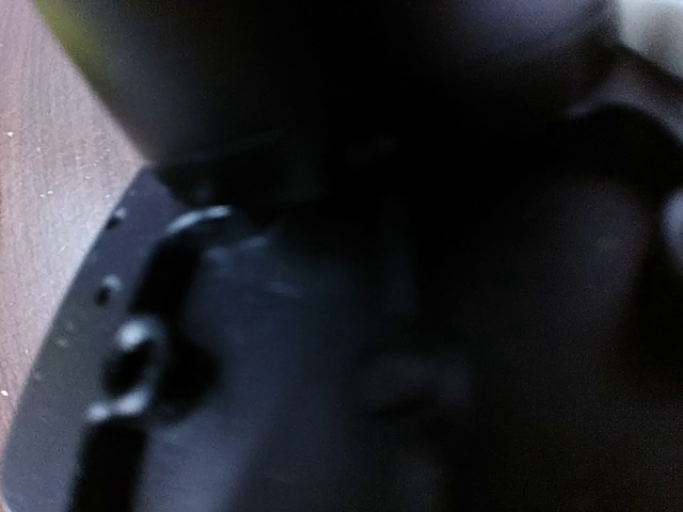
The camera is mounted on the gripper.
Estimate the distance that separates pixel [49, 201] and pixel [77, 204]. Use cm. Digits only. 2.0
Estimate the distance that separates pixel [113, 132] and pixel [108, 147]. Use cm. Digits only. 0.8
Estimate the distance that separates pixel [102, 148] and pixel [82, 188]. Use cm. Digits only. 2.1
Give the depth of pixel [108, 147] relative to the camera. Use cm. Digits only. 14.0
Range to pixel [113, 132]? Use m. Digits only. 0.141
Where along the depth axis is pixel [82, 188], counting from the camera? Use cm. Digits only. 13.7
